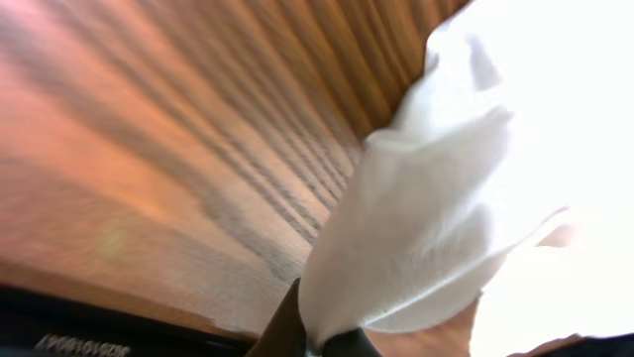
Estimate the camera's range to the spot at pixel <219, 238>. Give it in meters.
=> Depth: 0.157 meters.
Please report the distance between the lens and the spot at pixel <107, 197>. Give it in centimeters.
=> About 12.5 centimeters.
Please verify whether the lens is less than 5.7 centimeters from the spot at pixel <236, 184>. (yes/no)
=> no
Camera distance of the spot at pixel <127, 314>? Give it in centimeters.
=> Looks like 19.3 centimeters.
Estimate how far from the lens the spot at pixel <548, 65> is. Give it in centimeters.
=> About 11.8 centimeters.
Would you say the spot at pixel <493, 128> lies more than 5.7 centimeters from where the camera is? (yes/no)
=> yes
